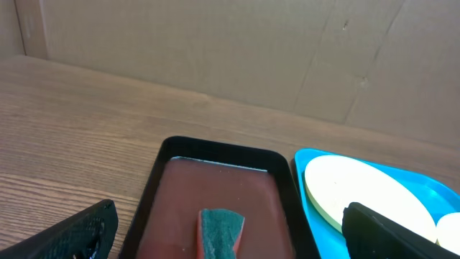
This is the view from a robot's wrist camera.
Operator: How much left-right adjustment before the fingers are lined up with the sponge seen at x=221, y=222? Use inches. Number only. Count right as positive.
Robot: -0.4
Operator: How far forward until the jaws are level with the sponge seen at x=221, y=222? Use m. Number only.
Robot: 0.113
